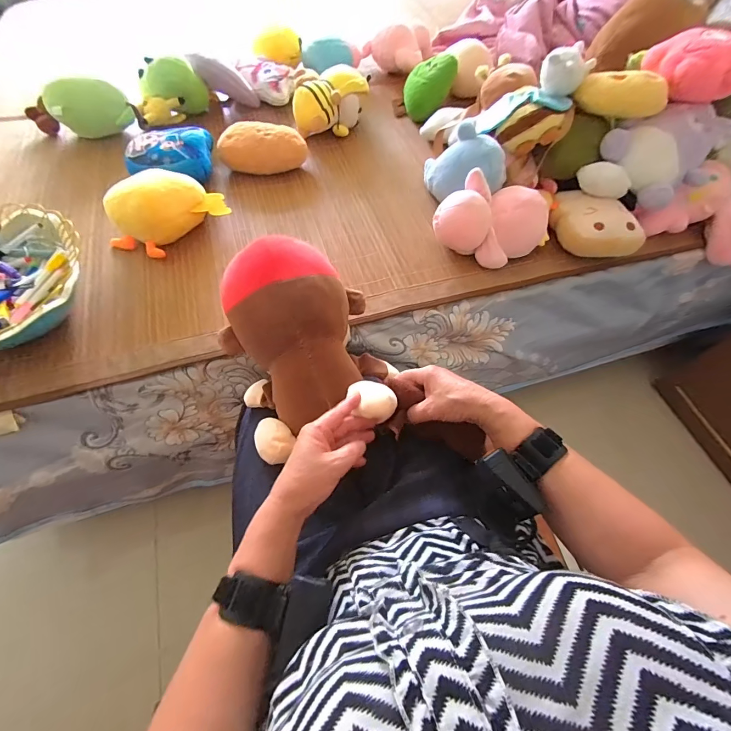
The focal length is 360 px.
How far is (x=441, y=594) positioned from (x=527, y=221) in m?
0.706

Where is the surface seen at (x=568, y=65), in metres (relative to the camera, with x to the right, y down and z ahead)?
(0.376, -0.555, 0.661)

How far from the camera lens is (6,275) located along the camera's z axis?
574 millimetres

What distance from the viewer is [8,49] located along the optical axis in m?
1.225

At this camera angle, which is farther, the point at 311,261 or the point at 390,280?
the point at 390,280

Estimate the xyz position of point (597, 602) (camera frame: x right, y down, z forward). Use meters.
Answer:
(0.116, 0.119, 0.179)

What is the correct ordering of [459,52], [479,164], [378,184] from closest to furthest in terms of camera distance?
1. [479,164]
2. [378,184]
3. [459,52]

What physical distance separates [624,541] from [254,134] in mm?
963

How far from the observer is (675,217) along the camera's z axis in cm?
77.7

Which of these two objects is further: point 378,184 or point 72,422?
point 378,184

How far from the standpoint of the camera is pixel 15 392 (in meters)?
0.570

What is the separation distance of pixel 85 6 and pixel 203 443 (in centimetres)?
182.1

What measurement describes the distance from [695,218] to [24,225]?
4.349 feet

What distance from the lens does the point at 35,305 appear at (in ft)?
1.821

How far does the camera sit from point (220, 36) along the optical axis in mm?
1373

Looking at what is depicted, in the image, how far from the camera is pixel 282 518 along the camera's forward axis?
0.345m

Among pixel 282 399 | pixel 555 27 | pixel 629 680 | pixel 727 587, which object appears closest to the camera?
pixel 629 680

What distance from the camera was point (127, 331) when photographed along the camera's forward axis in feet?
2.038

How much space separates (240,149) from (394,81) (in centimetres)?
66.3

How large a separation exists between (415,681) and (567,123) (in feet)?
2.989

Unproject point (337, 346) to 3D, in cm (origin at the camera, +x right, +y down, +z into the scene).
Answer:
(-3.9, -2.7, 50.2)

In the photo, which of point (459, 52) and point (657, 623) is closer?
point (657, 623)

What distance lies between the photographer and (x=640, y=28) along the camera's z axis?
0.836 m
